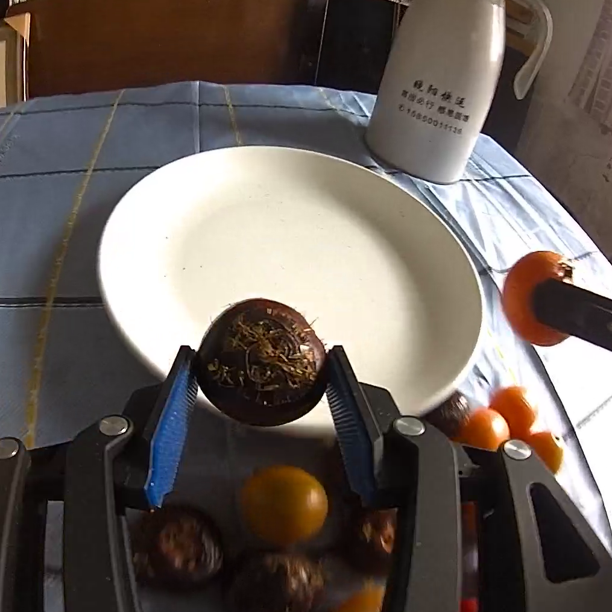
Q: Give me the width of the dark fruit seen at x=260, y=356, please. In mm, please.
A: 38 mm or so.
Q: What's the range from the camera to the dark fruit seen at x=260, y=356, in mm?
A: The camera is 106 mm from the dark fruit seen at x=260, y=356.
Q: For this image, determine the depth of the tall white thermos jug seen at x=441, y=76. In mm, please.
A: That's 326 mm.
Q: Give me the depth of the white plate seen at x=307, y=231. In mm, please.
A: It's about 289 mm away.
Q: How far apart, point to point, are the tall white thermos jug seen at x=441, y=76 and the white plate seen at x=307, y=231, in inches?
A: Around 9.4 in.
